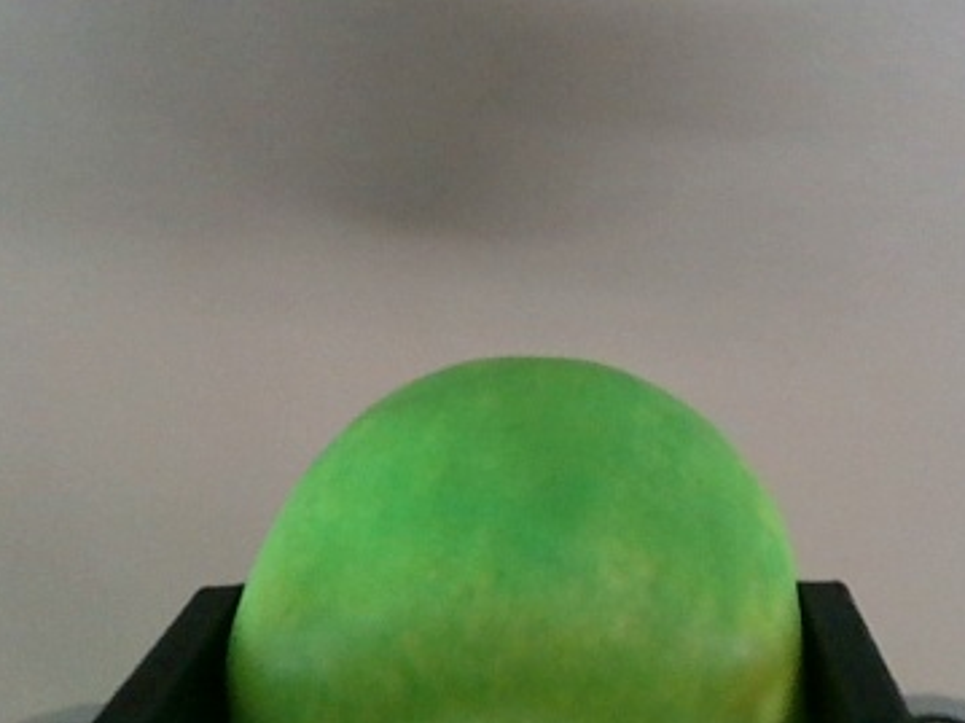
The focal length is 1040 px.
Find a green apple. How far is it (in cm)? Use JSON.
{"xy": [517, 643], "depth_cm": 11.5}
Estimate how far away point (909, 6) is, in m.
0.317
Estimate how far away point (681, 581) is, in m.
0.121
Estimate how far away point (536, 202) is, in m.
0.375
